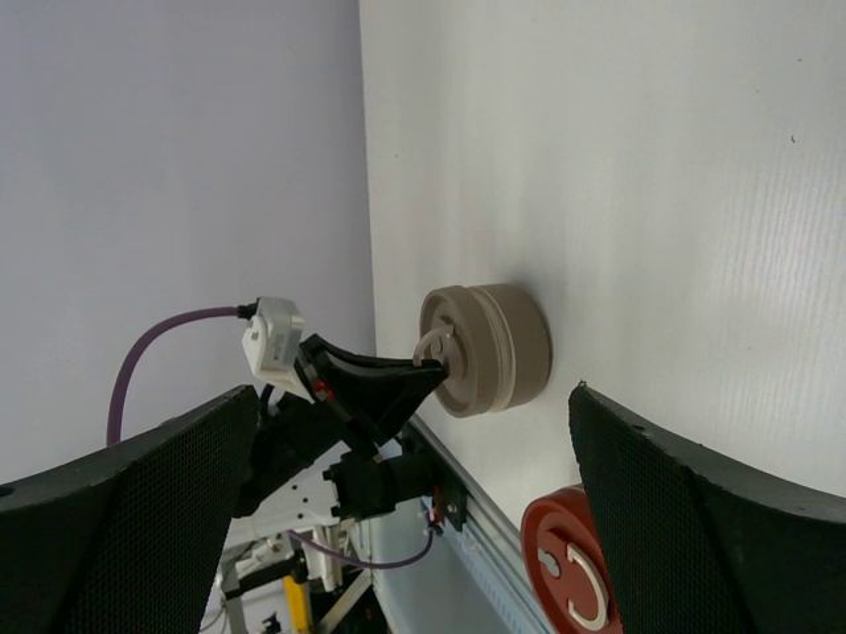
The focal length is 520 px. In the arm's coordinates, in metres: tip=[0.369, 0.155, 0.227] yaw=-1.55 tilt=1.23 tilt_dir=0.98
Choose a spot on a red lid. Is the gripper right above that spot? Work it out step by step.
Red lid: at (565, 564)
Spot straight below the gripper: (843, 314)
Gap right in the picture ≈ -0.102 m
Gap up in the picture ≈ -0.205 m
Picture right, in the arm's axes = (cos(yaw), sin(yaw)) = (cos(-1.55), sin(-1.55)) = (0.021, -1.000)
Picture up, in the arm's axes = (-sin(yaw), cos(yaw)) = (1.000, 0.021)
Move = gap right · picture right + gap up · picture up = -0.102 · (0.021, -1.000) + (-0.205) · (1.000, 0.021) = (-0.207, 0.098) m
Goal = tip + move = (0.369, 0.155) + (-0.207, 0.098) = (0.162, 0.253) m
Distance to move = √((-0.207)² + 0.098²) = 0.229 m
Lined up (within 0.02 m)? 0.229 ≥ 0.02, so no
